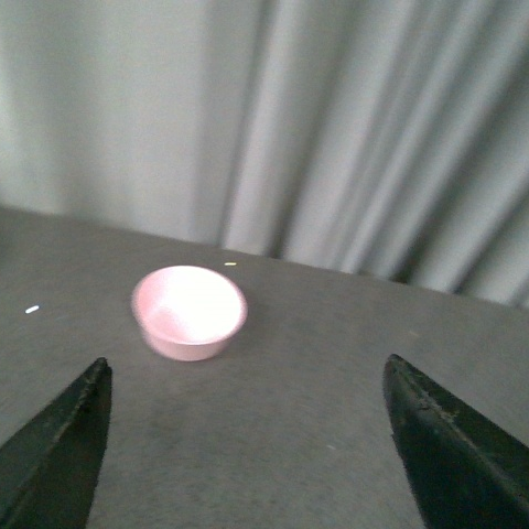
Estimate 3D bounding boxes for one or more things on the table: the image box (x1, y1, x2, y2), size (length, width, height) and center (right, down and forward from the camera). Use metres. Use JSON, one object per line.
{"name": "pink bowl", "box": [132, 266, 247, 361], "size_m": [0.122, 0.116, 0.043], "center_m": [-0.087, 0.059, 0.493]}

